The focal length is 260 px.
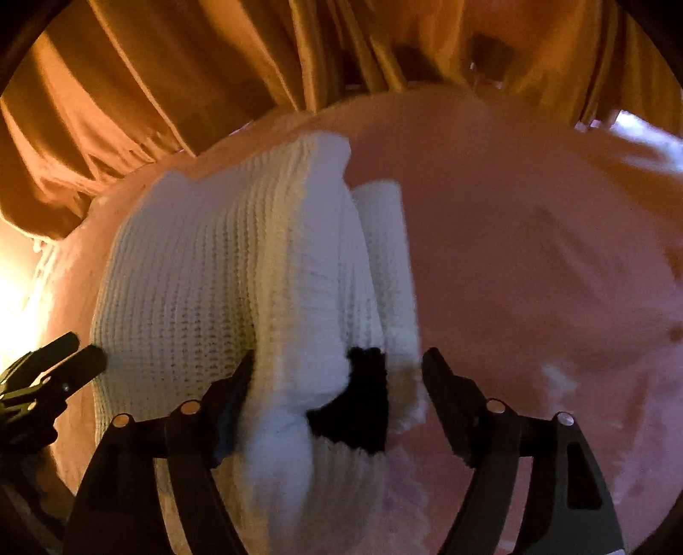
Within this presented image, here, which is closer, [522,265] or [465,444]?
[465,444]

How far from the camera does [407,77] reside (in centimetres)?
30.2

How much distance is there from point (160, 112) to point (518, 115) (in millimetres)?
541

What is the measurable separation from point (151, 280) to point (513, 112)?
0.476 metres

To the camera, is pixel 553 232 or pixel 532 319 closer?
pixel 532 319

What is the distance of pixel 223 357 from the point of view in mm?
117

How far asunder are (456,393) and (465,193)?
194 mm

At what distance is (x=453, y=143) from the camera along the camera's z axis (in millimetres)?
246

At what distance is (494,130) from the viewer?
0.827 feet

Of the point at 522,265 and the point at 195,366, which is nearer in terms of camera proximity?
the point at 195,366

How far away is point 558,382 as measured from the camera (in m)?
0.121

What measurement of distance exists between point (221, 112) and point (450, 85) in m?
0.376

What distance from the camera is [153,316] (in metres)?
0.119

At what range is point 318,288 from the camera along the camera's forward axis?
10.3 centimetres

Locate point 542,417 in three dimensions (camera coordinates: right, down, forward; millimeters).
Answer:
(125, 81, 114)

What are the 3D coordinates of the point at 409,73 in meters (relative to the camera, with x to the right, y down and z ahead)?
(0.103, -0.324, 0.297)

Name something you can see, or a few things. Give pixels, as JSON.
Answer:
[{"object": "garment", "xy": [239, 290]}]

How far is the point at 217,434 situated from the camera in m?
0.065
